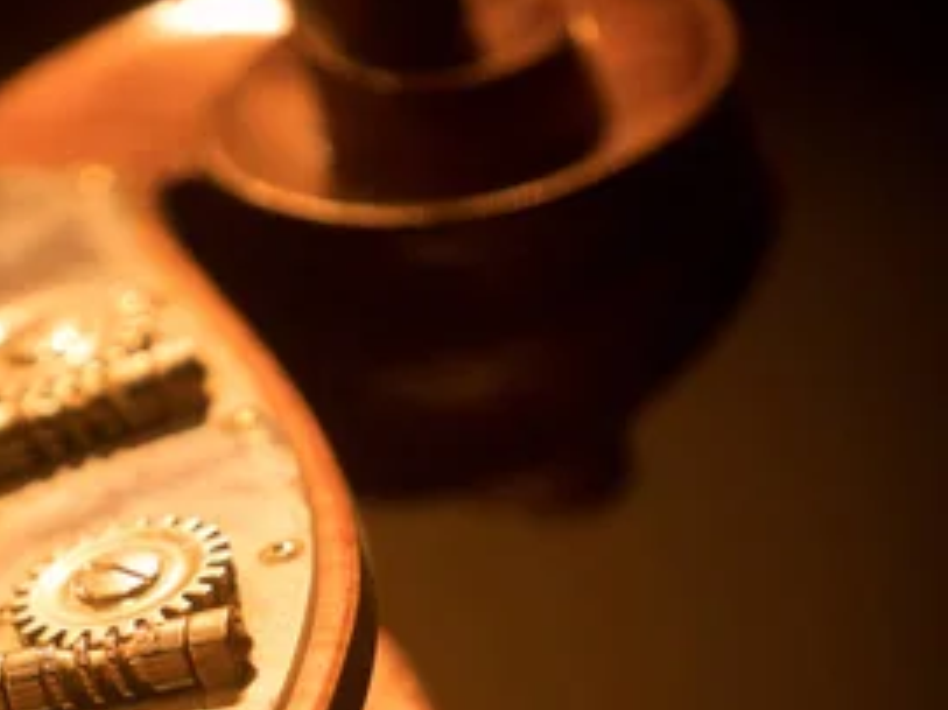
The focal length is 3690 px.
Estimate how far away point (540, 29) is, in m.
0.782
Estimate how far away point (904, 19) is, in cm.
94.4
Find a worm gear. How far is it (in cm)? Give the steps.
Position in the image: (127, 578)
Edges: (15, 613), (229, 550)
Size in pixels = sqrt((229 - 15)^2 + (613 - 550)^2) = 223 px
True size ≈ 3.7 cm
Distance from the camera = focal length * true size / size in pixels = 3690 * 3.7 / 223 = 61.2 cm
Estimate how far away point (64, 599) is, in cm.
61.3
